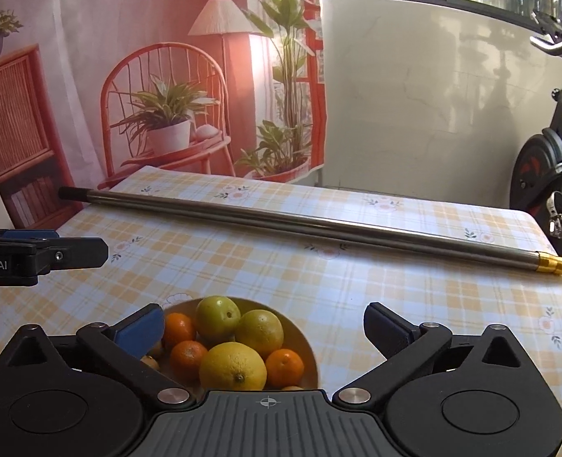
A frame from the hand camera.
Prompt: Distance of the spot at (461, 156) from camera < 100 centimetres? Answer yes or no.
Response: no

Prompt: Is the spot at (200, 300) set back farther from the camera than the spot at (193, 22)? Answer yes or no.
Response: no

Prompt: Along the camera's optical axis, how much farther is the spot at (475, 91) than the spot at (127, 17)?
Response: 51.7 centimetres

